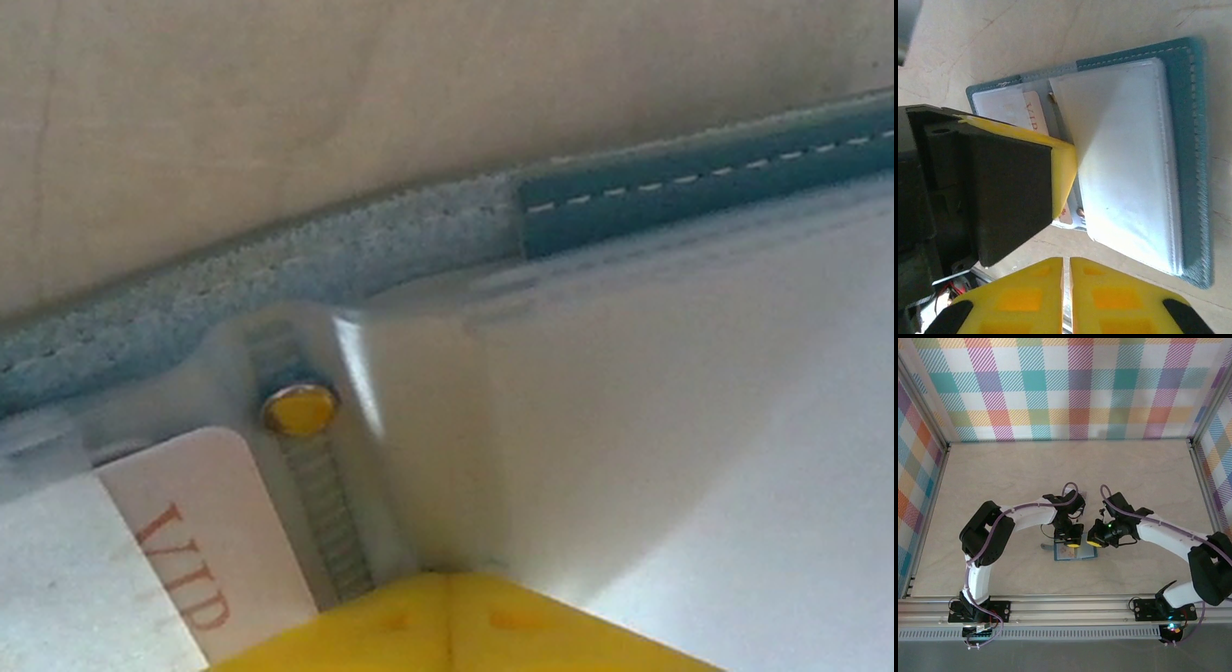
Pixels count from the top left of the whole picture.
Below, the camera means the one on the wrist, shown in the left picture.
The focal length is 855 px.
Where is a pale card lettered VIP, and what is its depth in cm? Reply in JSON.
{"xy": [196, 558], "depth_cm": 7.2}
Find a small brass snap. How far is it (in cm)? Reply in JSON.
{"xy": [298, 410], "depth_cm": 7.0}
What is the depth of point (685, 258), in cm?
7.1
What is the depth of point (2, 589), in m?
0.065
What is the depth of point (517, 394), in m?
0.073
